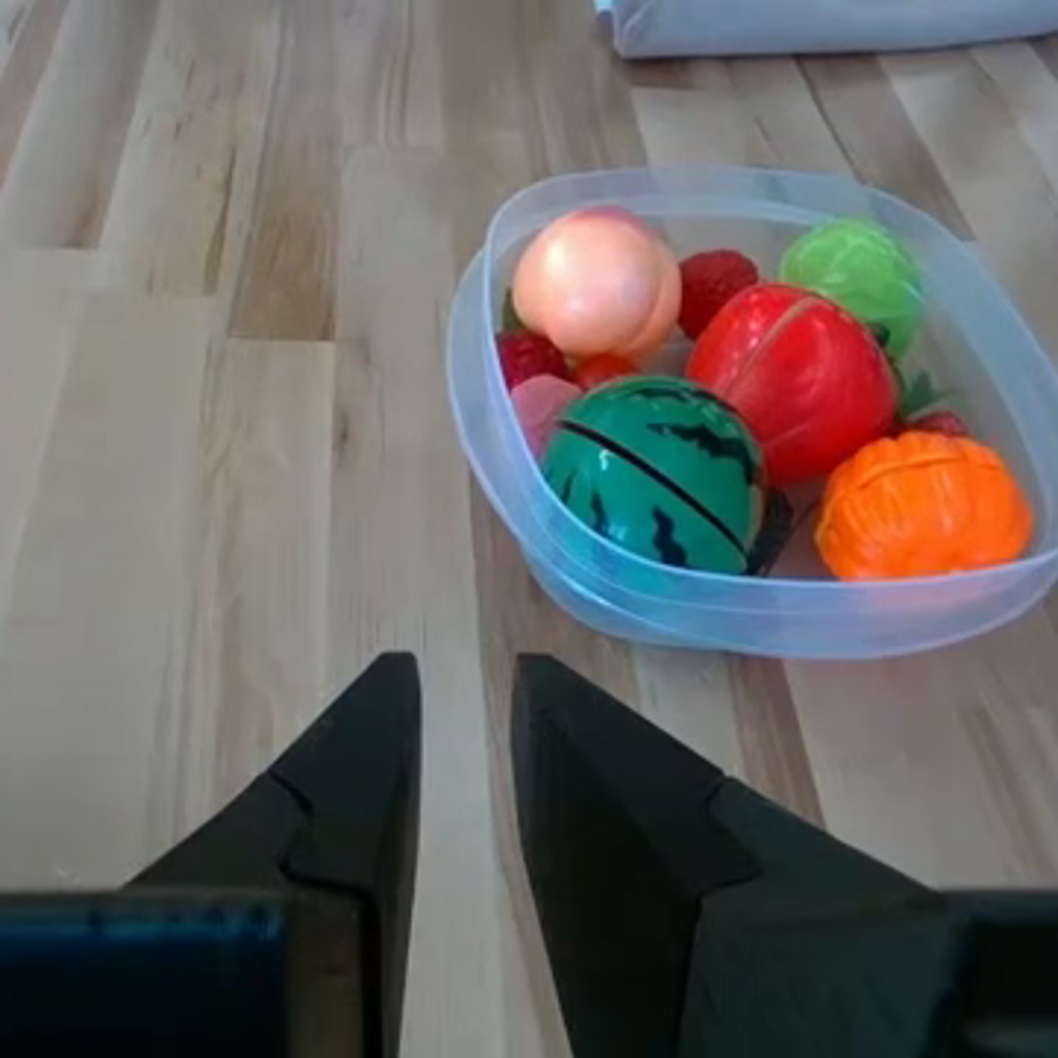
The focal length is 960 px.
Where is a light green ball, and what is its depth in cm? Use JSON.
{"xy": [853, 271], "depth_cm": 29.1}
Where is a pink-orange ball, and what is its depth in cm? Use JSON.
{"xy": [592, 280], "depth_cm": 28.7}
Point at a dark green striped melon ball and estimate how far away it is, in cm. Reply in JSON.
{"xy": [653, 483], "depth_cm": 24.0}
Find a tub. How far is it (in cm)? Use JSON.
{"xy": [977, 601], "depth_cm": 24.3}
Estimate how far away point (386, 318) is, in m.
0.34
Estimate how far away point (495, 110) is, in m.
0.42
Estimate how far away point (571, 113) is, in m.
0.42
